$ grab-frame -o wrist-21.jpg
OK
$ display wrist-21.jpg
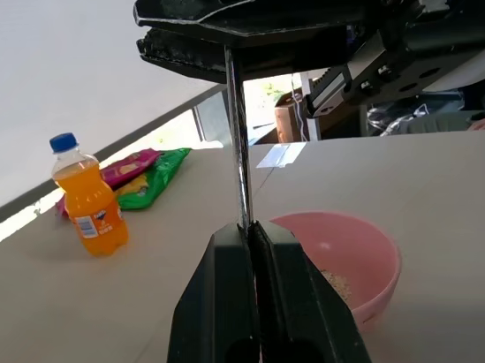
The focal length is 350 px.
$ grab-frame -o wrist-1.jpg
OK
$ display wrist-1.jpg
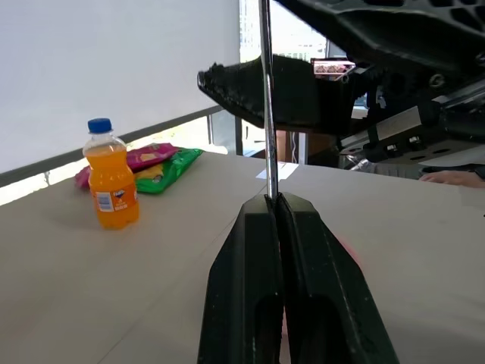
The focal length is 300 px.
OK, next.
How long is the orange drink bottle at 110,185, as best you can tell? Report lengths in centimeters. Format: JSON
{"estimate_cm": 16.4}
